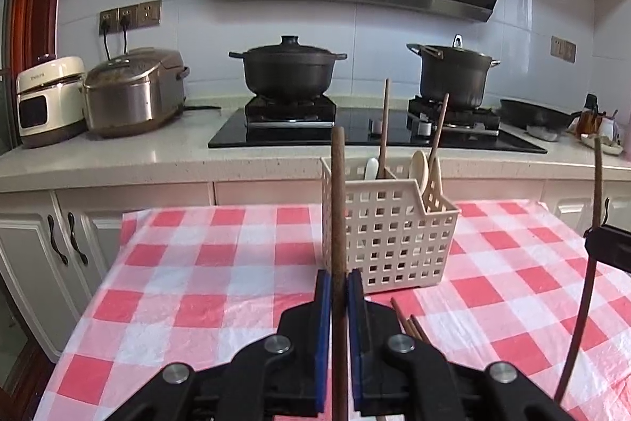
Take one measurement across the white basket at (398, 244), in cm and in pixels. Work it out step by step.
Real size ~ 15.9 cm
Opposite edges: (401, 158), (402, 288)
Size in pixels = sqrt((402 - 401)**2 + (288 - 158)**2) = 130 px
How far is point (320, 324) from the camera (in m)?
0.091
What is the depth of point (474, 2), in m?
0.914
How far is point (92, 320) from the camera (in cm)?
29.0
